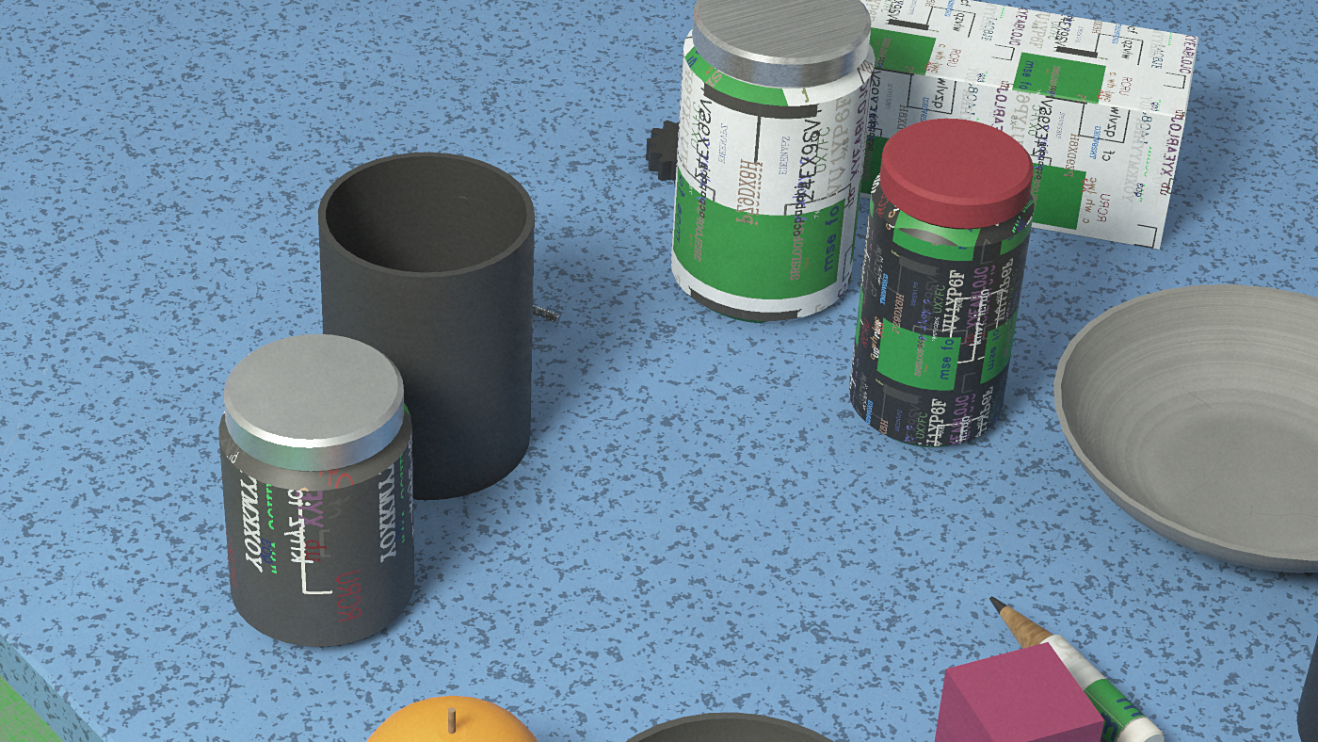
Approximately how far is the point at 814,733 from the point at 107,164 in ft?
1.645

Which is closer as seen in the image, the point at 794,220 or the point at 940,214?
the point at 940,214

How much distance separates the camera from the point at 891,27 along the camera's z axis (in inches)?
49.31

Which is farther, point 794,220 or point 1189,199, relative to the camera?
point 1189,199

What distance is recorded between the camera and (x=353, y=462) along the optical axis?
0.967m

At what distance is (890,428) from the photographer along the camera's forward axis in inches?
44.23

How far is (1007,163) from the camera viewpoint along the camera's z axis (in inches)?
42.13

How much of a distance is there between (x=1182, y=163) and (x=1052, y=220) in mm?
94

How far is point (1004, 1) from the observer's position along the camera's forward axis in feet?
4.660

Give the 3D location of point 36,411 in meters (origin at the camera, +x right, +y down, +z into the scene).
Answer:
(-0.260, 0.017, 1.124)

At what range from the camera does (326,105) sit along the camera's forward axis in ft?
4.309

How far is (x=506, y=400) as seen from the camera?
1.079 meters

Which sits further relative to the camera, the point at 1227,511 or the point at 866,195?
the point at 866,195

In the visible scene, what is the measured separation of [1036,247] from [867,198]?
8.4 centimetres

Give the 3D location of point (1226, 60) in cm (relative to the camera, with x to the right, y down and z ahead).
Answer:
(29.1, -15.9, 138.4)

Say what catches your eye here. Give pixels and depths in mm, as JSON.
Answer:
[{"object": "jar", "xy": [771, 154], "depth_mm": 1130}]

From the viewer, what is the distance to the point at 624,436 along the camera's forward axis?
1128mm

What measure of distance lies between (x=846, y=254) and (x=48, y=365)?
0.349 m
